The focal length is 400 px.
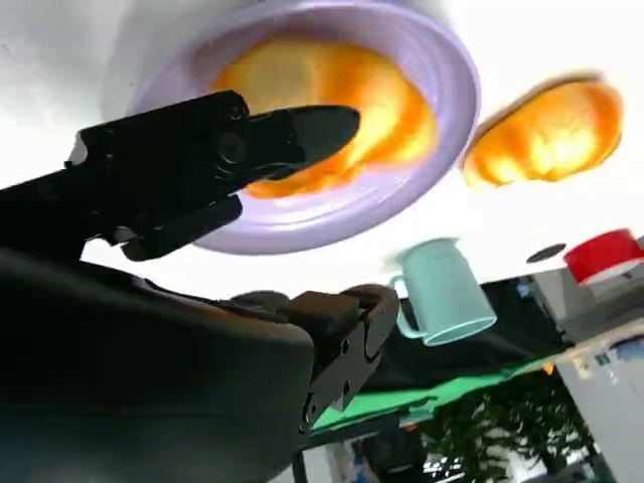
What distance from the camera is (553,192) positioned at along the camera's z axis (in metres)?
0.40

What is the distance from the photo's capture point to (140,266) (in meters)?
0.30

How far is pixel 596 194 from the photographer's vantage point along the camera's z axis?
0.44 metres

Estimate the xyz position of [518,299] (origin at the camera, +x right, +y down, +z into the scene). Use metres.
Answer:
(0.518, 0.143, 1.035)

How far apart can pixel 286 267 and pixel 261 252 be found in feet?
0.33

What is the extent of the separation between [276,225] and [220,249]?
0.144 feet

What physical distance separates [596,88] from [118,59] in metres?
0.27

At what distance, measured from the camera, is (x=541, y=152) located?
262 millimetres

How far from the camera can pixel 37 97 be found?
169 mm

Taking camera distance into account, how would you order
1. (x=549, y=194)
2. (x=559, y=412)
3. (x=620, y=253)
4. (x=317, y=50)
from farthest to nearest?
(x=559, y=412) > (x=620, y=253) > (x=549, y=194) > (x=317, y=50)

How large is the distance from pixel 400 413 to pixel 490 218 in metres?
1.04

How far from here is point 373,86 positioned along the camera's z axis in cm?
17.4

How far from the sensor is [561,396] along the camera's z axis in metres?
3.95

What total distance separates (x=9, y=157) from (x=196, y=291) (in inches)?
7.91

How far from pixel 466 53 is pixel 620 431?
2.88 metres

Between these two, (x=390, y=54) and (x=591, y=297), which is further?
(x=591, y=297)

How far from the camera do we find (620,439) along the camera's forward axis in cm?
225.6

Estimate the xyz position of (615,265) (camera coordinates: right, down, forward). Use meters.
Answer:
(0.430, 0.029, 0.573)

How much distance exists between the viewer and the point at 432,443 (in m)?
4.08

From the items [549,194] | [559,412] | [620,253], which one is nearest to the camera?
[549,194]

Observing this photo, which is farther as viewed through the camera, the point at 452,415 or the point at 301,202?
the point at 452,415

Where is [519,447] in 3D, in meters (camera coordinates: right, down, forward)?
(2.033, 2.086, 4.020)

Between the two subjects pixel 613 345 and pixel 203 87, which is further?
pixel 613 345
